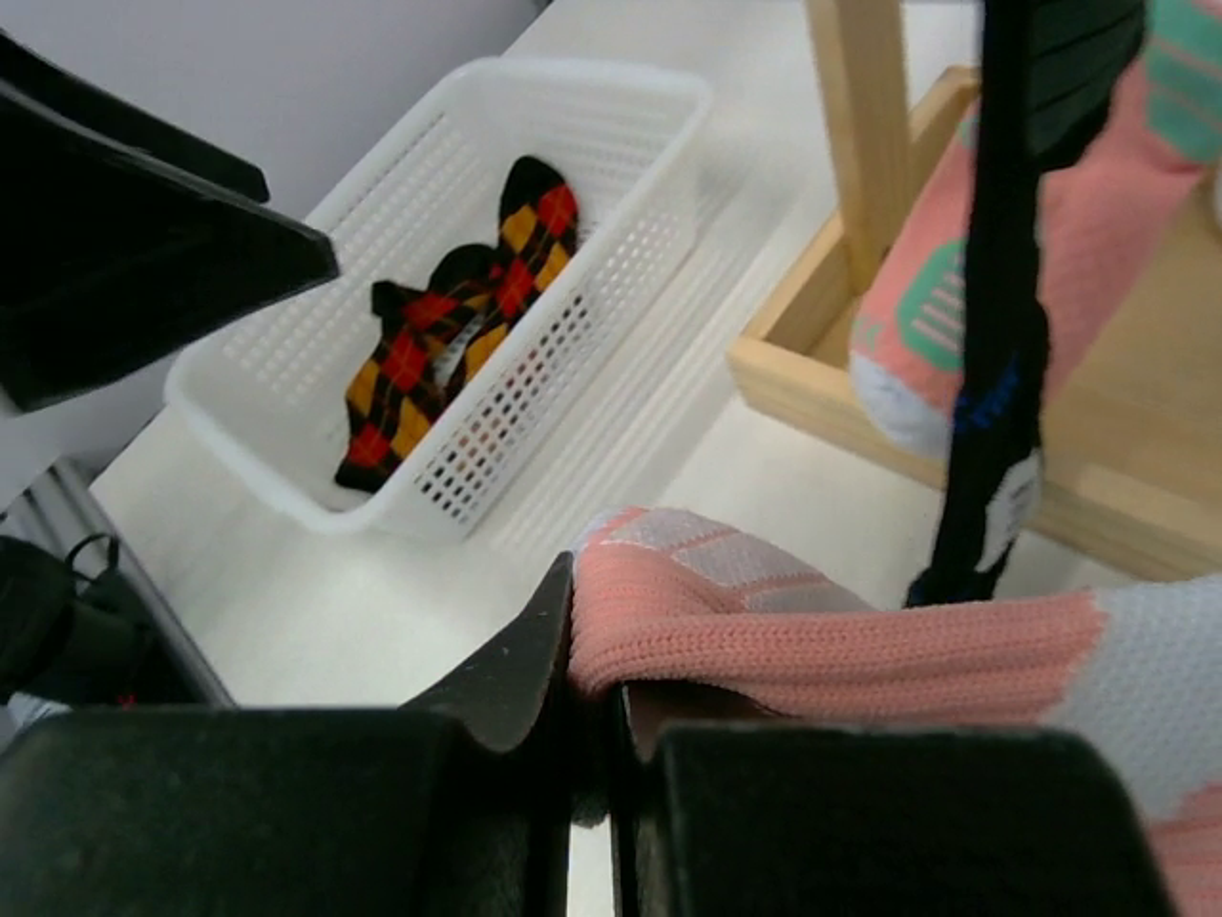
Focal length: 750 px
Query: If the basket at pixel <256, 390> were knocked straight sideways toward the closer of the photo's left and right edges, which edge would it head for, right or left?
Result: Left.
Query: If the camera turned toward the basket at pixel <256, 390> and badly overshot, from which edge of the view would the basket at pixel <256, 390> leave, right or left?
Result: Right.
